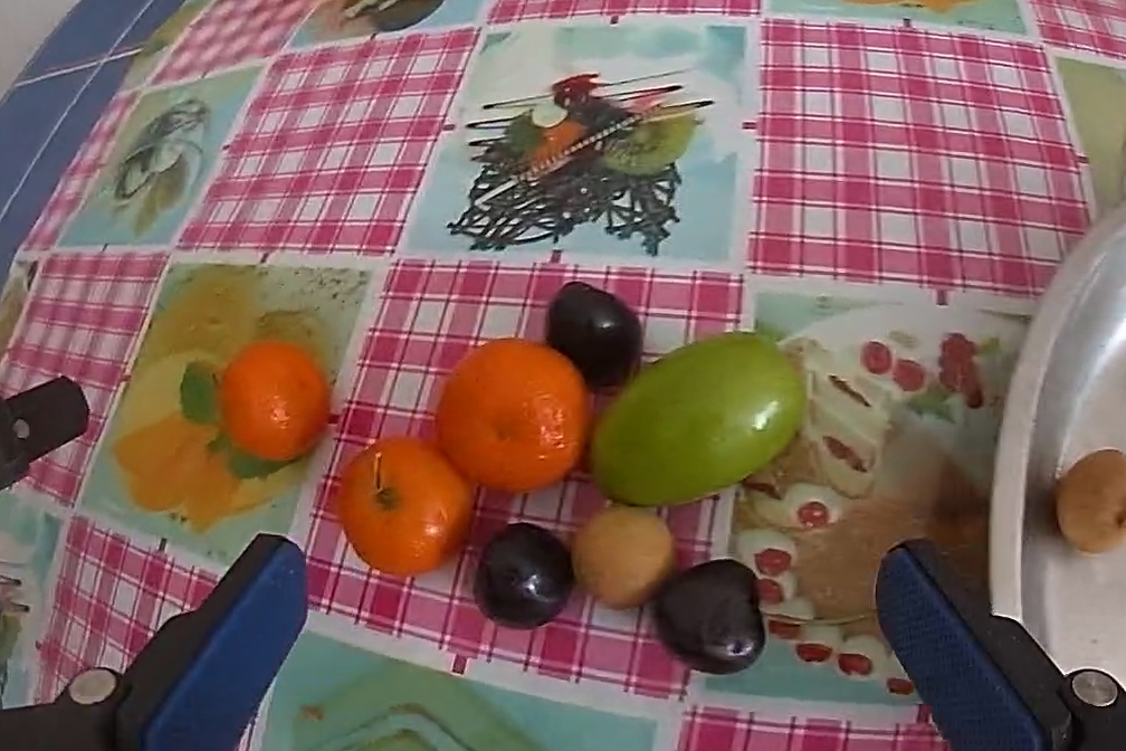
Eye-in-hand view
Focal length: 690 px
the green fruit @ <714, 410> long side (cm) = 5.6
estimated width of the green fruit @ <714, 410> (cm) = 3.5
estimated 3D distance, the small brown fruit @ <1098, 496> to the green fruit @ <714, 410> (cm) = 10.3
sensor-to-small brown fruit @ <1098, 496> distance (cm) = 13.3
